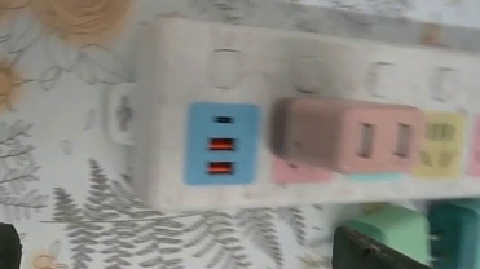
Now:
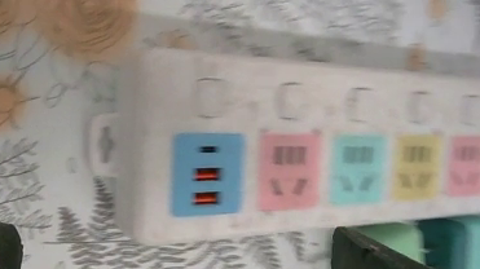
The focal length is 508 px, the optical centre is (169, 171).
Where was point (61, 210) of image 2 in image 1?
[56, 190]
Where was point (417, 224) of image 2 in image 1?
[426, 211]
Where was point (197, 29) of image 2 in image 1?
[195, 10]
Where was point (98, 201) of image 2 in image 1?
[94, 182]
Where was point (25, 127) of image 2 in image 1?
[20, 109]
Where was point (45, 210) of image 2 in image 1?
[41, 190]
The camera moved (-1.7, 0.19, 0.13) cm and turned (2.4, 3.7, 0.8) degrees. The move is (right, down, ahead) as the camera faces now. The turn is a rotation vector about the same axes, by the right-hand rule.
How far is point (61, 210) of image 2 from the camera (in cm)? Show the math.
Same point in image 1: (56, 190)
Lens distortion: small
With the camera's turn undone = (56, 190) rotated by (-2.4, -3.7, -0.8) degrees = (21, 214)
Shift in x = 21 - 61 = -40 px
Pixels from centre = 21 - 169 = -148 px
Depth = (focal length * move right - pixels from centre * move ahead) / shift = (508 * (-1.7) - (-148) * 0.13) / (-40) = (-863.6 - (-19.24)) / (-40) = -844.36 / (-40) = 21.1 cm
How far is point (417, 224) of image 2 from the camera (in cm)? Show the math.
Same point in image 1: (426, 211)
Lens distortion: small
With the camera's turn undone = (426, 211) rotated by (-2.4, -3.7, -0.8) degrees = (388, 228)
Shift in x = 388 - 417 = -29 px
Pixels from centre = 388 - 169 = 219 px
Depth = (focal length * move right - pixels from centre * move ahead) / shift = (508 * (-1.7) - 219 * 0.13) / (-29) = (-863.6 - 28.47) / (-29) = -892.07 / (-29) = 30.8 cm
